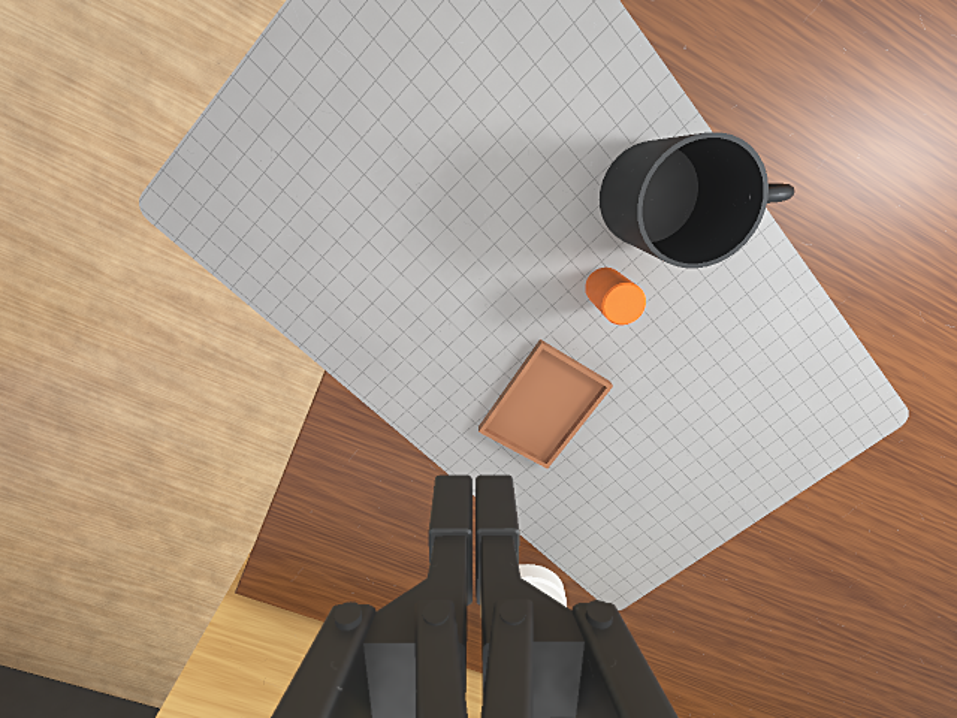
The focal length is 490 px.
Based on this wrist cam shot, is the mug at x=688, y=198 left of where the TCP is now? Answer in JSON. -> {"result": false}
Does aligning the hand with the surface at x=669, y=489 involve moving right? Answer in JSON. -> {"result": true}
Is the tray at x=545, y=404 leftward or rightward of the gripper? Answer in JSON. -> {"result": "right"}
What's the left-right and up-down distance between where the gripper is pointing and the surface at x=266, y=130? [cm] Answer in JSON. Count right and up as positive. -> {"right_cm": -15.9, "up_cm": 10.9}
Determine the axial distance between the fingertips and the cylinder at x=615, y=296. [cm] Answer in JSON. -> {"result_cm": 25.0}
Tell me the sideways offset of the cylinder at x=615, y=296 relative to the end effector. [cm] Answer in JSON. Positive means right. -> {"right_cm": 10.6}
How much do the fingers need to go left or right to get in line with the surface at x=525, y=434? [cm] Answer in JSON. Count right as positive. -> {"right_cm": 5.0}
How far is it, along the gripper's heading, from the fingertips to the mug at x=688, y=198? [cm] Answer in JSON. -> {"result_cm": 30.7}
